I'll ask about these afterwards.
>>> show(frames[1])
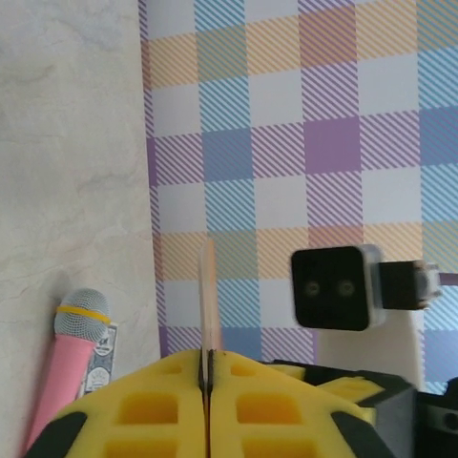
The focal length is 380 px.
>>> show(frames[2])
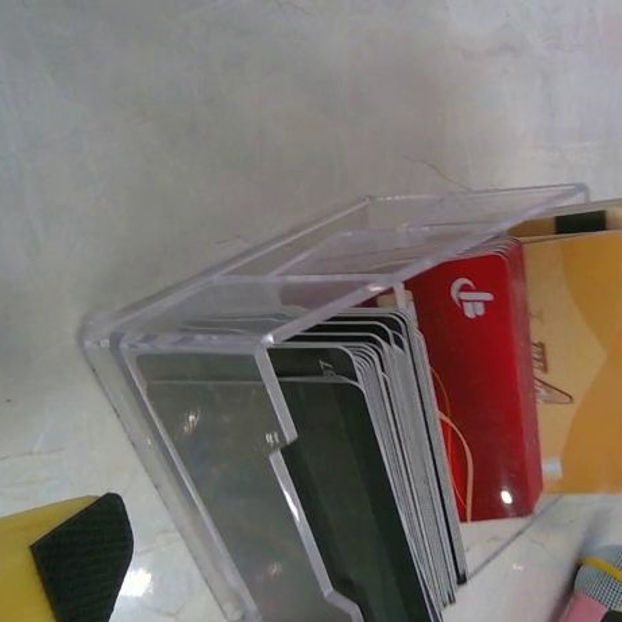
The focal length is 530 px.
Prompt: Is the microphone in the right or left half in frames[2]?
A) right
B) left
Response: A

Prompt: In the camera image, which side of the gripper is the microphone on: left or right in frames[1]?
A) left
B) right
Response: A

